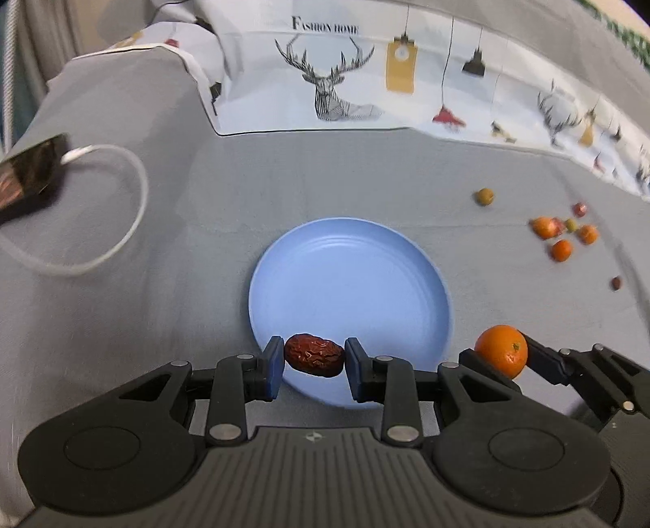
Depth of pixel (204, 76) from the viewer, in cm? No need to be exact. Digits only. 35
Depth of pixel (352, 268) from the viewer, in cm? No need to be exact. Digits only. 32
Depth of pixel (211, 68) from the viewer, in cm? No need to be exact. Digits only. 38
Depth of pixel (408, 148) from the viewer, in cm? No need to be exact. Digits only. 45
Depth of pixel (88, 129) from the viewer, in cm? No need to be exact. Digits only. 19
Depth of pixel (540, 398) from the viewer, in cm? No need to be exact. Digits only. 26
